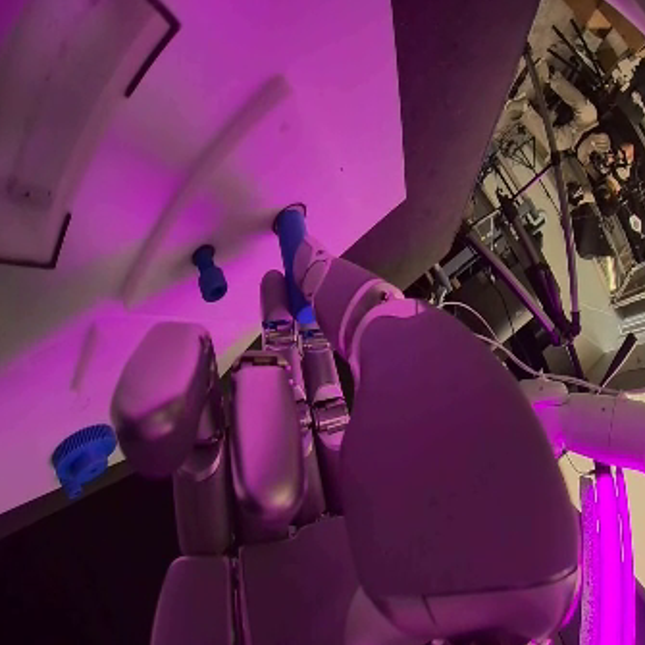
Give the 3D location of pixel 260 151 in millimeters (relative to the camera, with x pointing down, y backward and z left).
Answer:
(-60, -106, 28)

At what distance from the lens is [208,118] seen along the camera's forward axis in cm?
8.1

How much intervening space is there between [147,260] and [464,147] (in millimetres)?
263

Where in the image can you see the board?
(70, 131)

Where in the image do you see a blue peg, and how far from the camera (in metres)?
[291,245], 0.132 metres

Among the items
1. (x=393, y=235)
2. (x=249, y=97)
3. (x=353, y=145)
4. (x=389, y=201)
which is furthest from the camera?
(x=393, y=235)

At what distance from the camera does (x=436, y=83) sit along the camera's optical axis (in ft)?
0.417

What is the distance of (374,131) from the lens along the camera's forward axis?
138 mm

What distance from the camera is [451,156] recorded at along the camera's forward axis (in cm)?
21.2

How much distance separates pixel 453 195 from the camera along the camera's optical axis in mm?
298

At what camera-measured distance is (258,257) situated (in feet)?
0.540

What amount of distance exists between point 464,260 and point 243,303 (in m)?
1.315

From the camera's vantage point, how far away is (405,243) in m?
0.348

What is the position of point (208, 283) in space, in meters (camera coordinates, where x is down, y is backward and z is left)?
(-0.015, -0.120, 0.055)

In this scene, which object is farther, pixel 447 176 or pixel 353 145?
pixel 447 176

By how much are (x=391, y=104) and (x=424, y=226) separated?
0.232 meters

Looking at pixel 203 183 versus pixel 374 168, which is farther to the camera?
pixel 374 168

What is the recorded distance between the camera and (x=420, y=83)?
0.122 metres

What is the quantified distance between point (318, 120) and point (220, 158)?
0.047m
